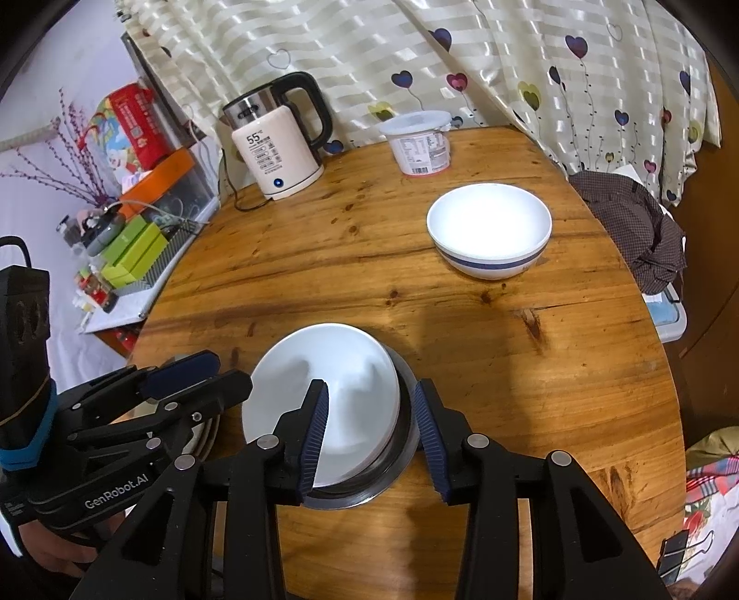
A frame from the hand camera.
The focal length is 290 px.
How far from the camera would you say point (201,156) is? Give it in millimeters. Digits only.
670
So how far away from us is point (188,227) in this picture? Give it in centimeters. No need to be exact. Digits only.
63
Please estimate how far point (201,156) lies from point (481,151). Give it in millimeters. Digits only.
791
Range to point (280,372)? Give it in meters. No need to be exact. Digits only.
0.20
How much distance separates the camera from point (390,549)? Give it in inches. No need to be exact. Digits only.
6
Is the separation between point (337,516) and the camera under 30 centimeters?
Yes
